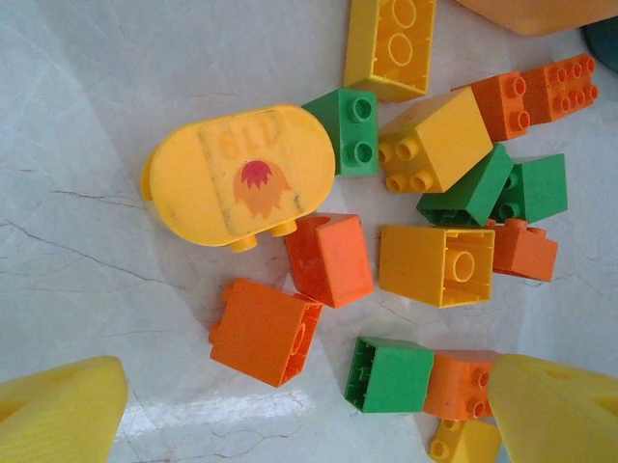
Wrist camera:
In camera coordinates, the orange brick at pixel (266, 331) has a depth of 13.5 cm.
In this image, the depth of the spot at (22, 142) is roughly 11.8 cm.
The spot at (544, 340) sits 26.3 cm from the camera.
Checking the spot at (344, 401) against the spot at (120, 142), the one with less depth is the spot at (120, 142).
